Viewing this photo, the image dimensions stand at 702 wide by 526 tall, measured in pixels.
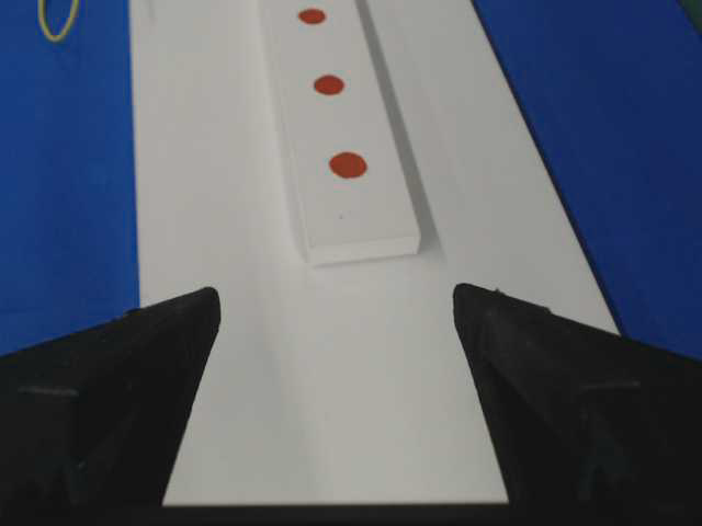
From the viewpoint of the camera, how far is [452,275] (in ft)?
1.15

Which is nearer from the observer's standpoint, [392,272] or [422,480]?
[422,480]

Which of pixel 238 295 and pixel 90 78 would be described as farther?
pixel 90 78

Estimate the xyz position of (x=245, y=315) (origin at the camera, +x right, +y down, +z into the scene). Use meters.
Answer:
(-0.048, 0.020, 0.336)

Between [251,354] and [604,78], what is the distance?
0.27m

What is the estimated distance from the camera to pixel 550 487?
12.0 centimetres

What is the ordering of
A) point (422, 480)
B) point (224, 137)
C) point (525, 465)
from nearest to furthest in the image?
1. point (525, 465)
2. point (422, 480)
3. point (224, 137)

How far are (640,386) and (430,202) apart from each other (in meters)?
0.30

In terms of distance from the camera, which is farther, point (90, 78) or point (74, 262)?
point (90, 78)

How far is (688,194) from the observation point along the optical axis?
1.254ft

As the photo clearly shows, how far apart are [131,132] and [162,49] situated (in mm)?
68

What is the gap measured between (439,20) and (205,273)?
9.35 inches

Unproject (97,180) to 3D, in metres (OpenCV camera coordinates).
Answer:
(-0.136, -0.051, 0.387)

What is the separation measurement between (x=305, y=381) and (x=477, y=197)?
14.0 centimetres

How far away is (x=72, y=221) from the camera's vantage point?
0.37 m

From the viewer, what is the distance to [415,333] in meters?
0.33

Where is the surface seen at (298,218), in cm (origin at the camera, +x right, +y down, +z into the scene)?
(-2.5, -2.8, 36.8)

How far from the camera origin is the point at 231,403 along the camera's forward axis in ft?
1.02

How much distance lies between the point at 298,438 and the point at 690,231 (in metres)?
0.23

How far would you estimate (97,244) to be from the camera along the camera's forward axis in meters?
0.36

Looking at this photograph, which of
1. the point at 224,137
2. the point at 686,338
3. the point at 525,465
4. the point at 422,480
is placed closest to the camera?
the point at 525,465

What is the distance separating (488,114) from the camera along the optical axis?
1.368 ft

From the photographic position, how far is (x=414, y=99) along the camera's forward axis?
1.386 ft
